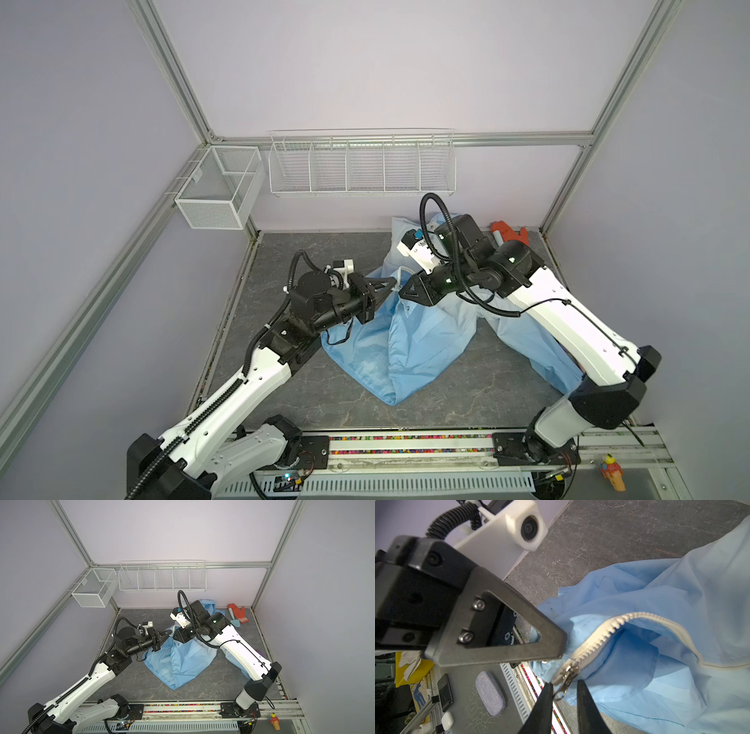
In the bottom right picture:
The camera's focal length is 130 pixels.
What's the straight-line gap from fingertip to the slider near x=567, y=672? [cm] 2.0 centimeters
